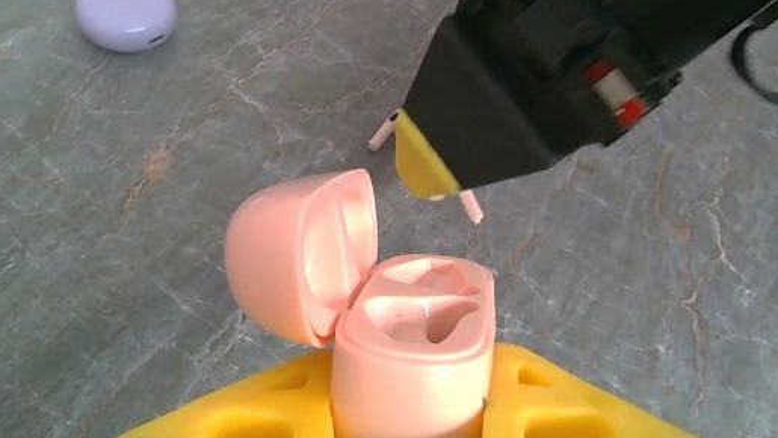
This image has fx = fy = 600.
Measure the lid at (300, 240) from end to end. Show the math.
Physical size ~ 2.2 cm
Endpoints: (294, 181), (313, 345)
Size in the image = sqrt((313 - 294)**2 + (345 - 181)**2) = 165 px
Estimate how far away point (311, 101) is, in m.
0.326
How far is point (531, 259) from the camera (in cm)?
30.2
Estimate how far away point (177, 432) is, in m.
0.064
